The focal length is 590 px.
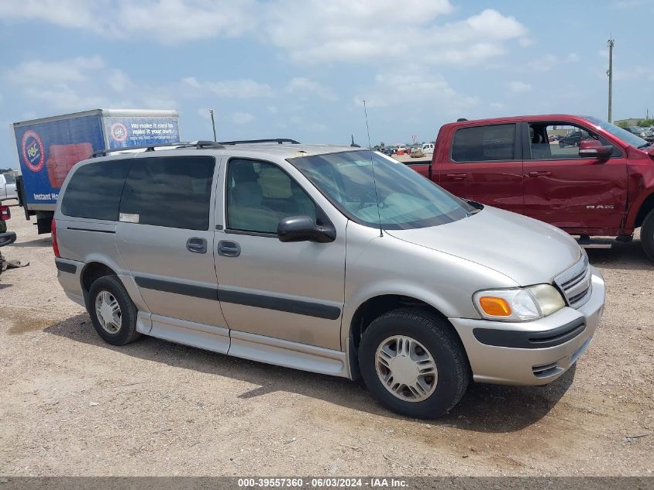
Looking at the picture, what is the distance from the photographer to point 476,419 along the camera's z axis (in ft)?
12.7

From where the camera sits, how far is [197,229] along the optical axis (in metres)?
4.81

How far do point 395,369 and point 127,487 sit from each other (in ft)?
5.71

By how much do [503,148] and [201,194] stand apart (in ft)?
16.1

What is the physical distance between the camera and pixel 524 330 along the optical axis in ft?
11.2

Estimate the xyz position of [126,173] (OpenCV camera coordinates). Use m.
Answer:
(-1.86, -0.67, 5.52)

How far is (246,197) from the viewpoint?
183 inches

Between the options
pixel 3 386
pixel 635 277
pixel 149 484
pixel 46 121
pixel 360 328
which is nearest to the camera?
pixel 149 484

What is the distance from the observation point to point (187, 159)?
198 inches

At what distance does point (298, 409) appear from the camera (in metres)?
4.15

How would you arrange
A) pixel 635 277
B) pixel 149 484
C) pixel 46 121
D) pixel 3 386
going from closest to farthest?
pixel 149 484 → pixel 3 386 → pixel 635 277 → pixel 46 121

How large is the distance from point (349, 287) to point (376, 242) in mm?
361

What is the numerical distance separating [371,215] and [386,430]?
1452 millimetres

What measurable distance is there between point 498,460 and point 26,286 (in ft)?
26.0

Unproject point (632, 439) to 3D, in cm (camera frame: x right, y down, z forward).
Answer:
(180, 114, 349)

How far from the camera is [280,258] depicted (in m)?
4.29

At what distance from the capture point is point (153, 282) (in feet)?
17.0

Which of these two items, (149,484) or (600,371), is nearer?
(149,484)

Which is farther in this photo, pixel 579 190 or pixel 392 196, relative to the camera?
pixel 579 190

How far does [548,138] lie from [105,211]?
5.74 metres

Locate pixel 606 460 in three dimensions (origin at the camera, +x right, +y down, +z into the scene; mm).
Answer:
(1548, 1194, 3296)

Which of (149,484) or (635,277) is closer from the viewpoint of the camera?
(149,484)

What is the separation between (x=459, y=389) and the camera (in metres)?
3.66
